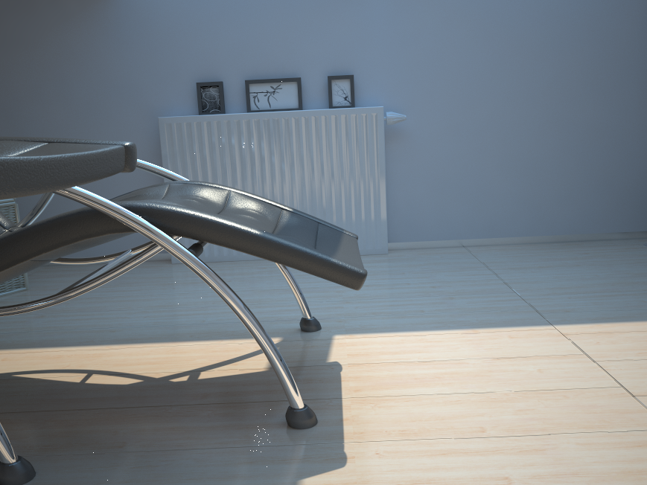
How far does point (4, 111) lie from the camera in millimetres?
3650

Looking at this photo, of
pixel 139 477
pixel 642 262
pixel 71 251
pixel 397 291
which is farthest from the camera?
pixel 642 262

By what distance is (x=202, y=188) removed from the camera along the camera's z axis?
207 centimetres

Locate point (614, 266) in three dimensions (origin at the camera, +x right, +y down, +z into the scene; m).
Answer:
(1.36, 0.11, 3.07)

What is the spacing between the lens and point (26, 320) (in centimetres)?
265

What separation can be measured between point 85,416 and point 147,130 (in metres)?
2.27

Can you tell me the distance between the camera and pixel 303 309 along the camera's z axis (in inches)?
91.1

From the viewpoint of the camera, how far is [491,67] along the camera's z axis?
3584 mm

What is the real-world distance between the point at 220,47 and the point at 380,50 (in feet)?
2.83

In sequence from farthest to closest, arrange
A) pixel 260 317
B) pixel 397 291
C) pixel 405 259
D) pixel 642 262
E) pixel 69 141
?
pixel 405 259, pixel 642 262, pixel 397 291, pixel 260 317, pixel 69 141

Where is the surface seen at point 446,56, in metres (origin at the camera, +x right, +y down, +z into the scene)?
(0.66, -1.00, 3.58)

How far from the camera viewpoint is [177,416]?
1662 millimetres

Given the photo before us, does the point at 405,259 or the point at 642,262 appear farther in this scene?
the point at 405,259

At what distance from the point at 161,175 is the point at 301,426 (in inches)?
42.4

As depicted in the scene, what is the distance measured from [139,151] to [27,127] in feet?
2.04

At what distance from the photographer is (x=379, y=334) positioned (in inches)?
88.3

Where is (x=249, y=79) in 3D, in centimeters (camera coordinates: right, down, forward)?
(-40, -89, 361)

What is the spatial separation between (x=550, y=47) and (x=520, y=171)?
0.68m

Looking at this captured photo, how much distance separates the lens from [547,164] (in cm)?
367

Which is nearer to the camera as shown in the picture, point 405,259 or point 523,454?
point 523,454

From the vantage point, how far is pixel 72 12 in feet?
11.7

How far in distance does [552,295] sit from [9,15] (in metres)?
3.10

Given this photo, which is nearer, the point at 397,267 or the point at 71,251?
the point at 71,251
